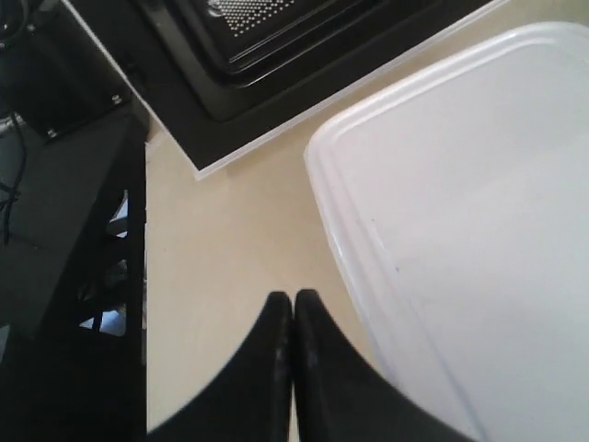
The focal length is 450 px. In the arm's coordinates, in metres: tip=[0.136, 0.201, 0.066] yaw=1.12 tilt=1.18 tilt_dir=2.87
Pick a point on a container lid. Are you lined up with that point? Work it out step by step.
Container lid: at (451, 179)
Spot straight below the gripper: (370, 432)
Offset right in the picture ≈ 0.059 m
Offset up in the picture ≈ 0.119 m
Picture right, in the arm's axes = (cos(yaw), sin(yaw)) = (cos(1.12), sin(1.12)) = (0.436, 0.900)
Picture up, in the arm's axes = (-sin(yaw), cos(yaw)) = (-0.900, 0.436)
Move = offset right × picture right + offset up × picture up = 0.059 × (0.436, 0.900) + 0.119 × (-0.900, 0.436) = (-0.081, 0.105) m
Goal = tip + move = (0.136, 0.201) + (-0.081, 0.105) = (0.055, 0.306) m
Distance to move = √((-0.081)² + 0.105²) = 0.133 m
Lined up (within 0.02 m)? 0.133 ≥ 0.02, so no
